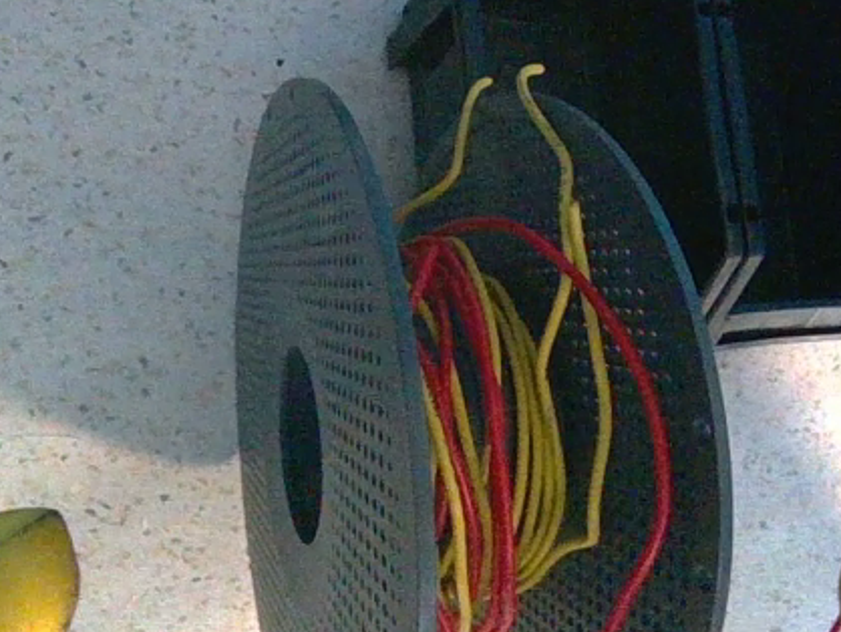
Prompt: Check whether the round black perforated spool located at (320,327) lies right of the TCP.
Response: No.

Prompt: Ignoring left-right and up-down, how far ahead of the fingers along the gripper's axis is the round black perforated spool located at (320,327)? (Unit: cm)
Response: 8.9 cm.

